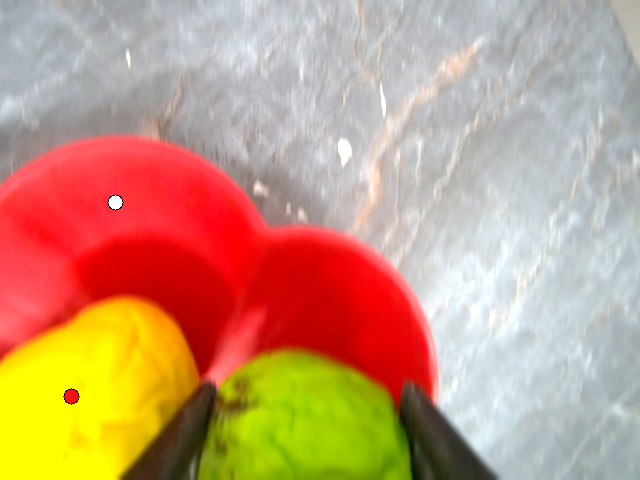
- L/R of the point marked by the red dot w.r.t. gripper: left
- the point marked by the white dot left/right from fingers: left 7 cm
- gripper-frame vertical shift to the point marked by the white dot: up 5 cm
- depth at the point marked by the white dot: 11 cm
